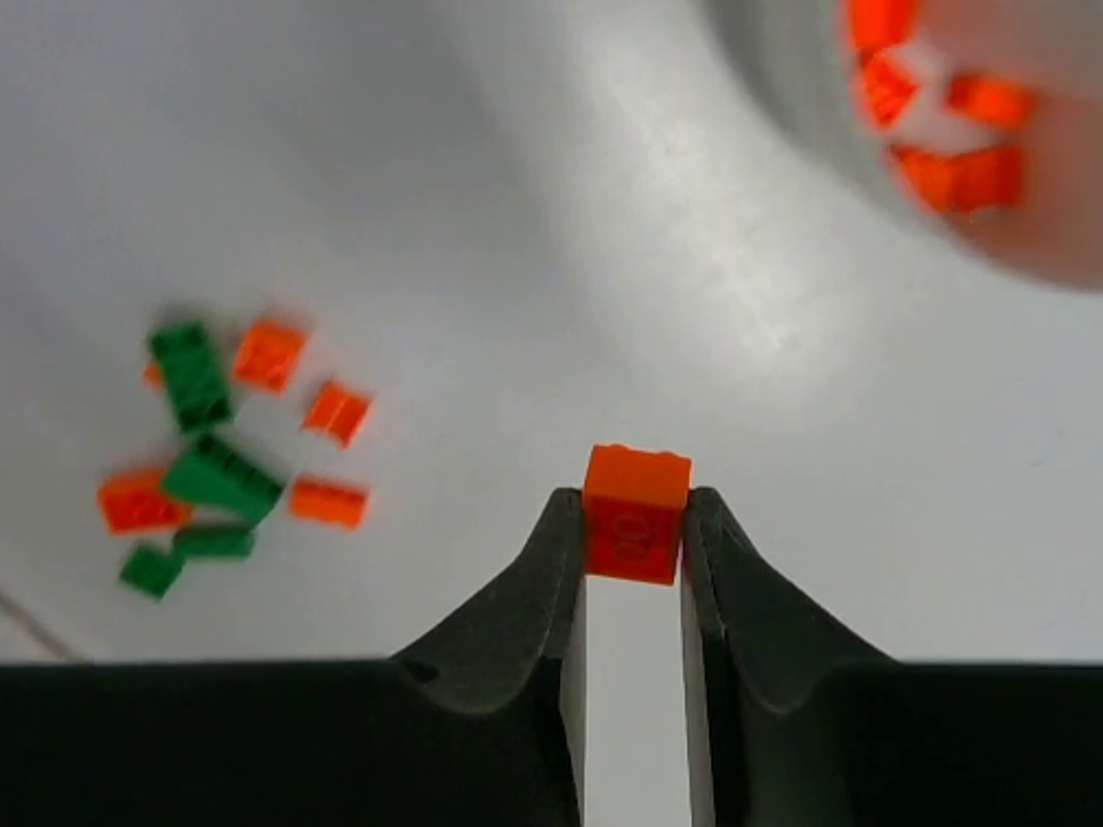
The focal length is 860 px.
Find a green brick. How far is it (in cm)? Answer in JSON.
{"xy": [195, 386], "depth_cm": 25.3}
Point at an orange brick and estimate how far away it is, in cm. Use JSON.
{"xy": [633, 488], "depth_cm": 13.3}
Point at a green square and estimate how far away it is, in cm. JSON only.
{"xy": [202, 539], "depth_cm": 28.4}
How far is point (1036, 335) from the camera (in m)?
0.300
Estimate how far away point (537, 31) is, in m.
0.244
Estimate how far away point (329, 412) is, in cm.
27.3
